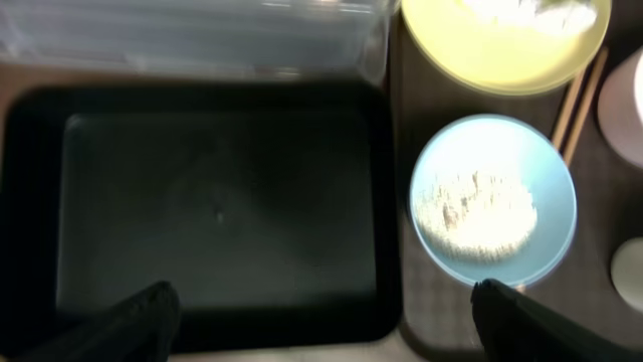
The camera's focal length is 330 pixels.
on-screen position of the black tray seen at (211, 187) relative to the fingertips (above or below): Above.
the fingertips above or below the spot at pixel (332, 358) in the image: Above.
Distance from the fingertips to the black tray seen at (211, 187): 19.1 cm.
